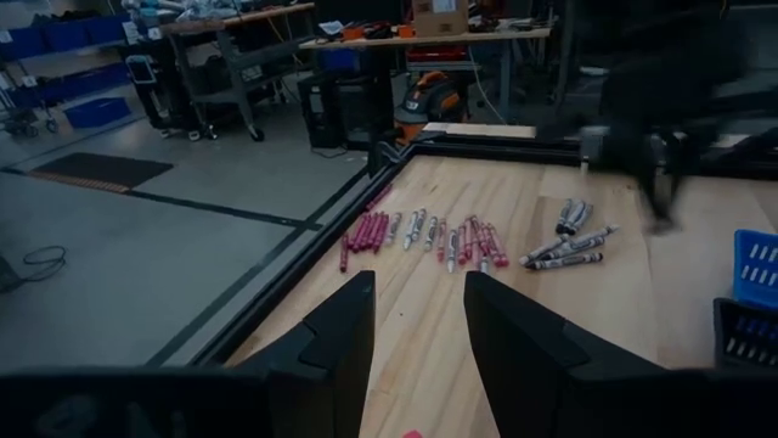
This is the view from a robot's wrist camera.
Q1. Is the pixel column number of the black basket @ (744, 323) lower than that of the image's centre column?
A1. No.

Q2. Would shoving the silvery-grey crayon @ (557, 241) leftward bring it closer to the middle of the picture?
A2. Yes.

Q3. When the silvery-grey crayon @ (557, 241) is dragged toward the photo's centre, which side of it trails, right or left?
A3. Right.

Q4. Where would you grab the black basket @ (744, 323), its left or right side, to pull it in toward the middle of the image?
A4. Left.

